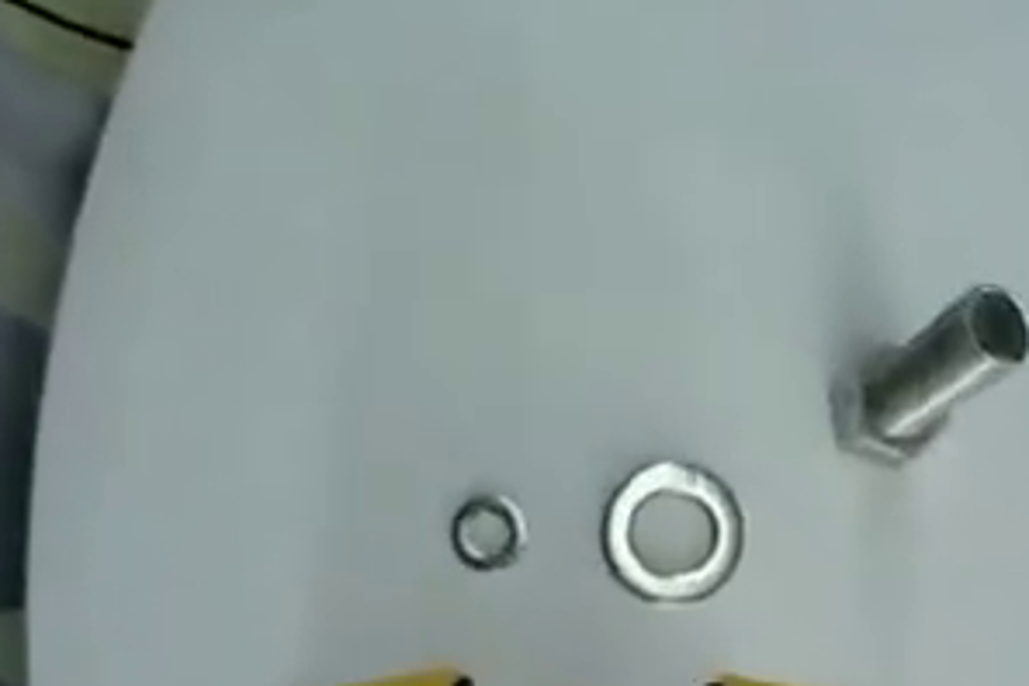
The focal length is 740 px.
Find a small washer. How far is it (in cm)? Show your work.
Pixel: (656, 479)
Edges: (672, 462), (672, 601)
Span in pixels = 601 - 462 = 139 px
Actual span ≈ 3.5 cm
Distance = focal length * actual span / span in pixels = 740 * 3.5 / 139 = 18.6 cm
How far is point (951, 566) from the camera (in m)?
0.175
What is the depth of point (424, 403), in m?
0.194
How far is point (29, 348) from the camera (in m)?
0.211
